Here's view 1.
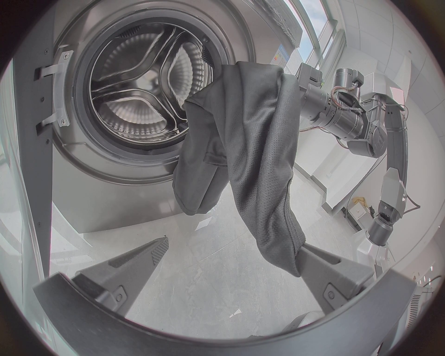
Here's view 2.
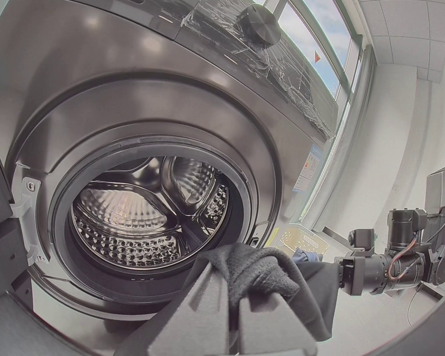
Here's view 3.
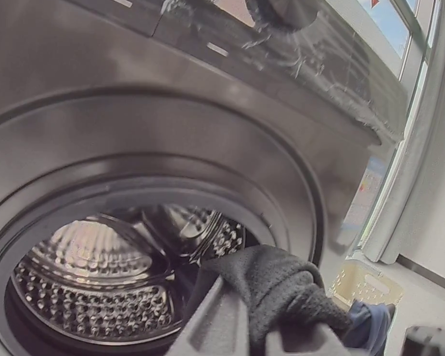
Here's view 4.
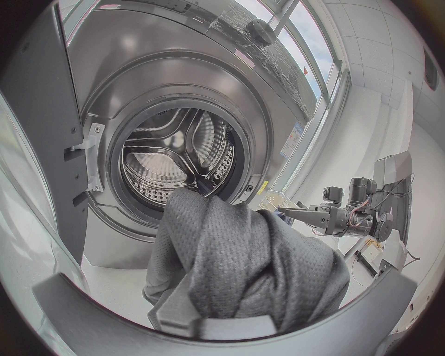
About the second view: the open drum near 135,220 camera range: 51 cm
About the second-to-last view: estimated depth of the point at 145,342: 36 cm
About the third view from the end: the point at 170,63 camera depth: 13 cm
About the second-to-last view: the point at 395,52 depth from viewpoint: 153 cm
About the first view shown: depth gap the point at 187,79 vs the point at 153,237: 6 cm
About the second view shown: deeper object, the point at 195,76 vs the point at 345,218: the point at 345,218
